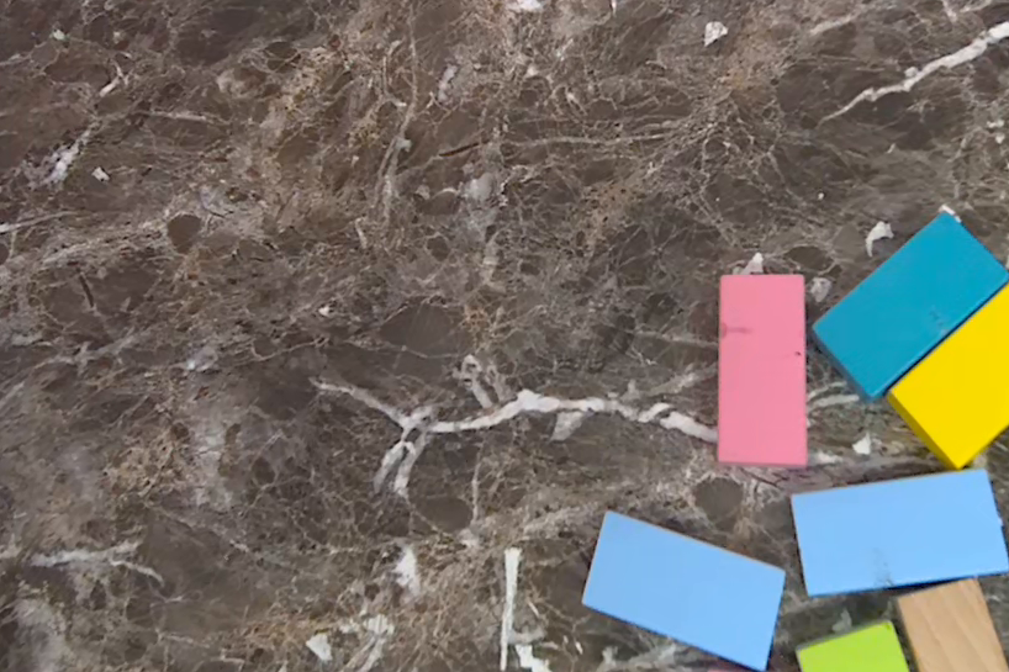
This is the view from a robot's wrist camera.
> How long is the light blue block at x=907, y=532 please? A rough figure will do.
Maybe 60 mm.
